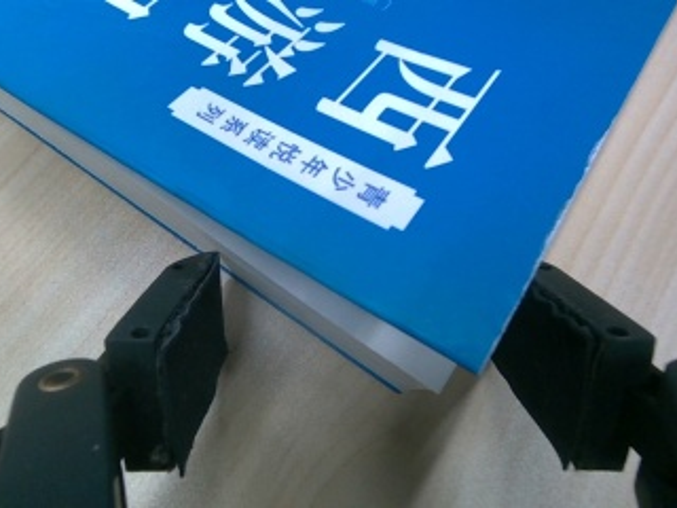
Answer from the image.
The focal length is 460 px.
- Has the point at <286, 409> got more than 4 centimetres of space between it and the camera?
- Yes
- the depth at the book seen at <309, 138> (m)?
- 0.077 metres
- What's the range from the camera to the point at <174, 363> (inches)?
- 2.7 inches
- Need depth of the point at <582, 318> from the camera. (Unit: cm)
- 6.9 centimetres
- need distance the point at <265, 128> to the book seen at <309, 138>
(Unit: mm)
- 8 millimetres
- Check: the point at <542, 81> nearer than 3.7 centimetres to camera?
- No
